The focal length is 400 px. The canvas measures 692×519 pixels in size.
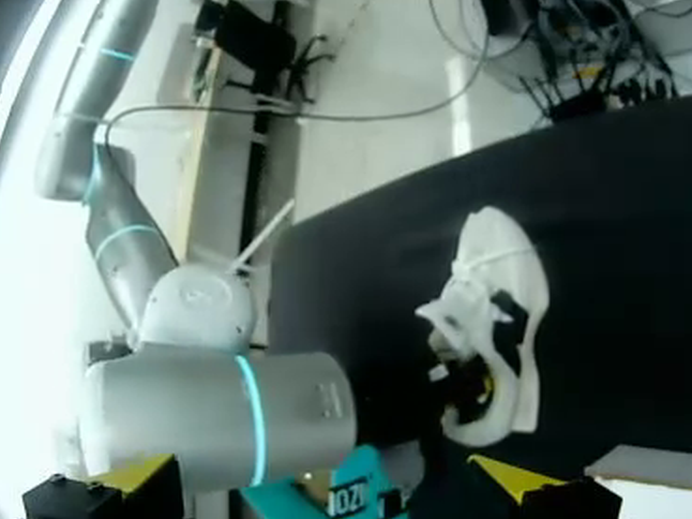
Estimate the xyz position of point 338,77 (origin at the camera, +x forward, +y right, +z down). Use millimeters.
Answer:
(2622, -39, -1305)

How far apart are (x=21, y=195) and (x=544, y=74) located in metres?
3.41

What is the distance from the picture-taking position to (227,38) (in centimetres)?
228.0

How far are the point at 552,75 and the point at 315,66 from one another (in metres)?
2.33

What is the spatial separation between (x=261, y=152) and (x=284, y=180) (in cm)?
77.2

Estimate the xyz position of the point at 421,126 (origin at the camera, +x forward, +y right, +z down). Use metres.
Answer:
(1.858, 0.370, -0.662)

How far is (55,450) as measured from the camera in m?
2.25

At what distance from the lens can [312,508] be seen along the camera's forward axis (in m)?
0.69

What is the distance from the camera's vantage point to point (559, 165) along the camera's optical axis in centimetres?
44.1

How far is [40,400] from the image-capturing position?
225.3 cm

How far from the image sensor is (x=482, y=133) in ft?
5.00

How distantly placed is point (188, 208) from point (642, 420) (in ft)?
9.42

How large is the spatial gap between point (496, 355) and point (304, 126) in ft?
9.31

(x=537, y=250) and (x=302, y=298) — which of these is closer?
(x=537, y=250)

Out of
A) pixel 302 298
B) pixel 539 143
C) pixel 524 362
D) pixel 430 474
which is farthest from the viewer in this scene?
pixel 302 298

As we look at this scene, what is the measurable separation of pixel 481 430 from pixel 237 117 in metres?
3.79

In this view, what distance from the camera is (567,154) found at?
433 millimetres

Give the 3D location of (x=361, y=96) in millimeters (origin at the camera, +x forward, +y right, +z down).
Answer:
(2342, 102, -1028)

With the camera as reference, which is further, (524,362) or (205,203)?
(205,203)

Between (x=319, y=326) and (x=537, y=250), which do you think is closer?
(x=537, y=250)

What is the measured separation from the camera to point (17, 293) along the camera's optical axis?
89.07 inches

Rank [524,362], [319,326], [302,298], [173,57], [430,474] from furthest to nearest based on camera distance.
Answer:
[173,57], [302,298], [319,326], [430,474], [524,362]

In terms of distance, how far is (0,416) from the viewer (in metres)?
2.04
